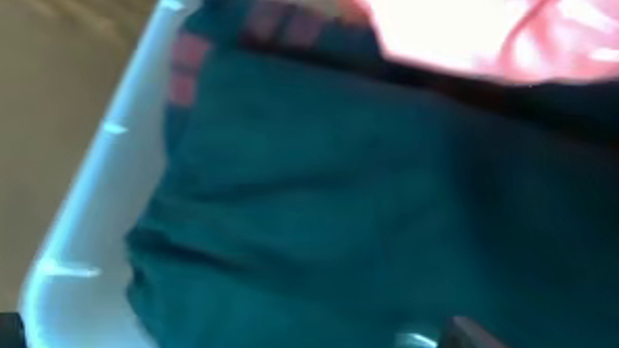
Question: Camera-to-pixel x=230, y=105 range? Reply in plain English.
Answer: It's about 0.226 m away.

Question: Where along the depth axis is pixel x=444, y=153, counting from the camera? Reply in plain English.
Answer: Somewhere near 0.206 m.

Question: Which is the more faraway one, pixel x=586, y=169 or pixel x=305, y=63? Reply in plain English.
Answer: Pixel x=305, y=63.

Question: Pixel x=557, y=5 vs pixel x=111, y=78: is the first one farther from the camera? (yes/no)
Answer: No

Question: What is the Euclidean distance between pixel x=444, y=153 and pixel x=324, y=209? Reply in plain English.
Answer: Around 0.040 m, point to point.

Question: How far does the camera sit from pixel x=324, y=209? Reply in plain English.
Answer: I'd estimate 0.214 m.

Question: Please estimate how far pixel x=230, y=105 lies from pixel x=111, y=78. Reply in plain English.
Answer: My estimate is 0.203 m.

